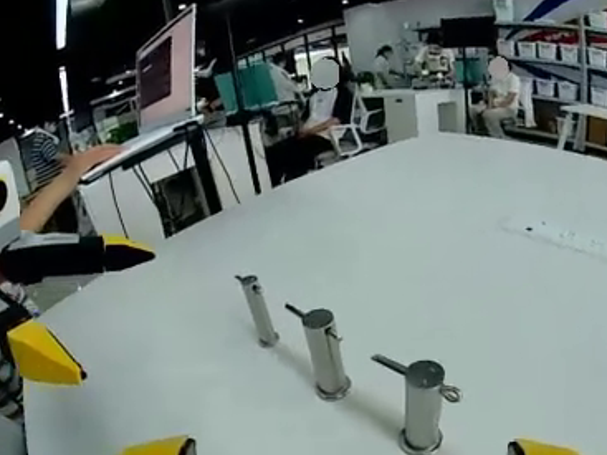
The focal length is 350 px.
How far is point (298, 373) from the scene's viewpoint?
24.8cm

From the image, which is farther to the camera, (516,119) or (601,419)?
(516,119)

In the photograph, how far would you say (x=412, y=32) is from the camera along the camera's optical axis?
4684mm

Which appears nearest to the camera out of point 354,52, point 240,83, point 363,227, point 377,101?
point 363,227

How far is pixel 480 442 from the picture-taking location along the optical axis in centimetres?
16.1

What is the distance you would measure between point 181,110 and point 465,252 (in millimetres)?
575

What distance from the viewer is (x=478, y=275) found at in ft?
1.048

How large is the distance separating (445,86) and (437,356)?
4.356 meters

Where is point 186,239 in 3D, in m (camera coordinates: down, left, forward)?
(0.014, 0.193, 0.553)

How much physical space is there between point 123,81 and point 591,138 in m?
6.038

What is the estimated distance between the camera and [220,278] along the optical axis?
16.06 inches

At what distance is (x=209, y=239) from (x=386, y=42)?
18.255ft

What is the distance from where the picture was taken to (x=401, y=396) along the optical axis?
20.9 centimetres

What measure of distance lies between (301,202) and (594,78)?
5058 mm

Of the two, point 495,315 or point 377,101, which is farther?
point 377,101

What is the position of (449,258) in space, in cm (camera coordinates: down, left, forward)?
(3.1, -15.9, 35.9)

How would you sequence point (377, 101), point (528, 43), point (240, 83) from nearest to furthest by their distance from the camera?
point (240, 83) < point (377, 101) < point (528, 43)

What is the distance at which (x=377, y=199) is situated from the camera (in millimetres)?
560

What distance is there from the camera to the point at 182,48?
0.607 m

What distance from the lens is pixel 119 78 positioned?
4.063 meters

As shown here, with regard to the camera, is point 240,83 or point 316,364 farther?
point 240,83

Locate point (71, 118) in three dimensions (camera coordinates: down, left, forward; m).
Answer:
(-1.541, 2.963, 3.627)

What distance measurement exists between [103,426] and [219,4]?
188.4 centimetres
